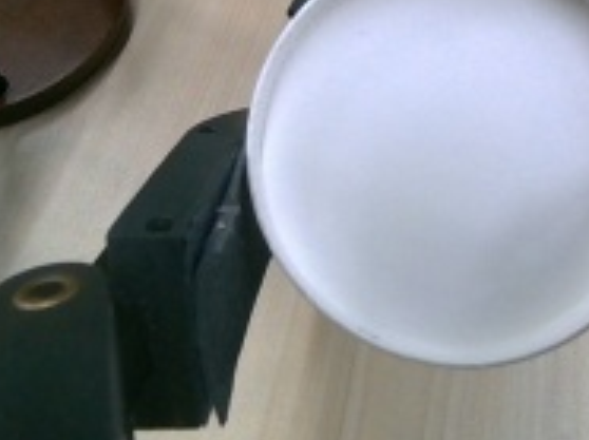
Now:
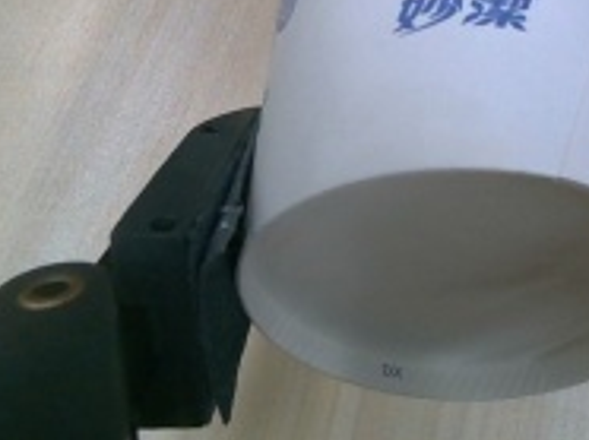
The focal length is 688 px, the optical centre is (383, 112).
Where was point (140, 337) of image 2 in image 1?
on the gripper
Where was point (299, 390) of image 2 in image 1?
out of view
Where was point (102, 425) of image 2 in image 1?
on the gripper
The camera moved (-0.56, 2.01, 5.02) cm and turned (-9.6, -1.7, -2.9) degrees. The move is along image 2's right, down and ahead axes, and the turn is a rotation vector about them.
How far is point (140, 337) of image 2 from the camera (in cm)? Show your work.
Same point in image 1: it moves with the camera, so can't triangulate
Depth ≈ 6.7 cm
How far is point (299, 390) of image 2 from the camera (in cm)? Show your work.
Same point in image 1: out of view, so can't triangulate
Depth ≈ 14.1 cm
